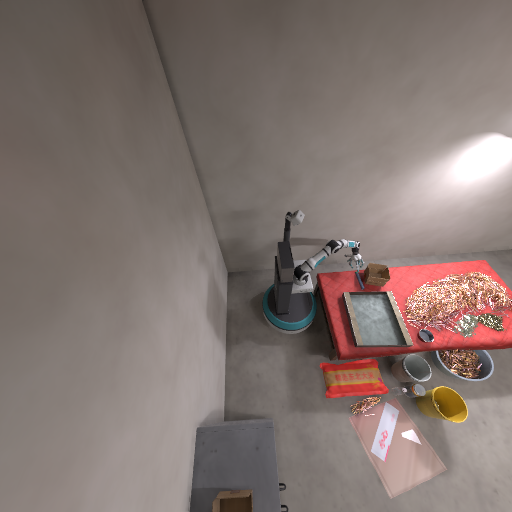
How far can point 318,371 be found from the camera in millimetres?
2151

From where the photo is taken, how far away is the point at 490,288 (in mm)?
2036

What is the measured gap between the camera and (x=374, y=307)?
2048mm

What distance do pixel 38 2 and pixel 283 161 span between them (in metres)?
1.395

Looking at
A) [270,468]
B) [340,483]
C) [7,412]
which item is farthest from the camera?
[340,483]

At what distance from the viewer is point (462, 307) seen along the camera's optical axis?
198.0 centimetres

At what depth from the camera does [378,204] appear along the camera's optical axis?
2.084 metres

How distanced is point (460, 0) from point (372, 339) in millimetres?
2172

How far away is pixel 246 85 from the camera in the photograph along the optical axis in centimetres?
126.4

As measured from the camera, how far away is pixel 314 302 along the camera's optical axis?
7.680 feet

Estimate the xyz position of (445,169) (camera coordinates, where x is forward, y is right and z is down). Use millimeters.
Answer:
(1810, 1624, -741)

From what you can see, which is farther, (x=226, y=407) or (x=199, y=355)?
(x=226, y=407)

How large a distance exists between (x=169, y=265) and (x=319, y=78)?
1.384 meters

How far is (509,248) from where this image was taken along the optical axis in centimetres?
285.8

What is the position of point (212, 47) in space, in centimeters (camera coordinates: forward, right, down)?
(112.4, -23.2, -111.0)

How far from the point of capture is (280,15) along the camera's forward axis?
3.437ft

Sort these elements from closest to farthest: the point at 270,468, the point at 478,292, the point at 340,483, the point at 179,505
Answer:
the point at 179,505 < the point at 270,468 < the point at 340,483 < the point at 478,292

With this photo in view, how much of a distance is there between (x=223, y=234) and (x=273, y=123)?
1188mm

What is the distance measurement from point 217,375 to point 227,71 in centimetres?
220.6

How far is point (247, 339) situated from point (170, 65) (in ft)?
7.753

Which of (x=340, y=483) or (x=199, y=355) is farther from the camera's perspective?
(x=340, y=483)

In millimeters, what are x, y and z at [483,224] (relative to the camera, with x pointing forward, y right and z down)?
(2423, 2610, -361)

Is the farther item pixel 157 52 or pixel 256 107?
pixel 256 107
